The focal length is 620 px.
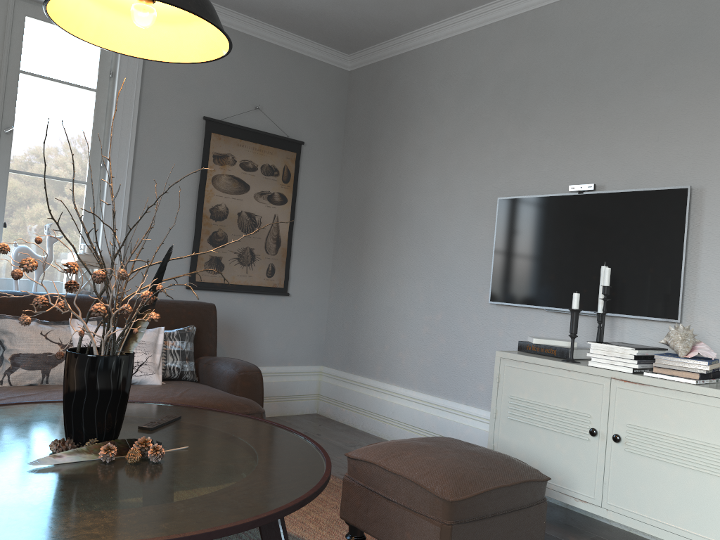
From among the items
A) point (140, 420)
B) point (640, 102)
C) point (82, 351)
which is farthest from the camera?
point (640, 102)

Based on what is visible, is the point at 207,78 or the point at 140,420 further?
the point at 207,78

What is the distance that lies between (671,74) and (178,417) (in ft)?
8.59

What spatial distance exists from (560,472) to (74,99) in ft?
10.8

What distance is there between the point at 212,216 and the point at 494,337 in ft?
6.50

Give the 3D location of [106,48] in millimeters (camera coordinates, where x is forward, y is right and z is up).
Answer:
(1939, -788, 675)

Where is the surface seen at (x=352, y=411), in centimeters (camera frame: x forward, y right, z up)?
(442, -5, -103)

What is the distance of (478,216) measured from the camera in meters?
3.73

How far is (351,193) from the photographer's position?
471 cm

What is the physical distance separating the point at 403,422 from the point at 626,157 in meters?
2.07

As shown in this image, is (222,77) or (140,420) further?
(222,77)

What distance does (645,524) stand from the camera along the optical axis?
231cm

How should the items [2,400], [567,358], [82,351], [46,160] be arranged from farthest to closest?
[46,160] → [567,358] → [2,400] → [82,351]

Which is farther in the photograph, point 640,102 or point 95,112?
point 95,112

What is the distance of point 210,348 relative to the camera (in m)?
3.52

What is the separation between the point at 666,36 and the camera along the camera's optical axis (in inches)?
116

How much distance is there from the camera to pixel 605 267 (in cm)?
281

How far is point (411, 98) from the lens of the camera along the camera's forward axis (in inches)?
168

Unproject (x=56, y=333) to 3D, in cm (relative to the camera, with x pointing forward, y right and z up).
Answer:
(281, -137, -30)

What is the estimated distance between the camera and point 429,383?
3.91 metres

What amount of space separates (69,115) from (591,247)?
3003mm

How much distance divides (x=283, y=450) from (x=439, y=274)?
7.33ft

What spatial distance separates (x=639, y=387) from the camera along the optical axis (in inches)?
93.2
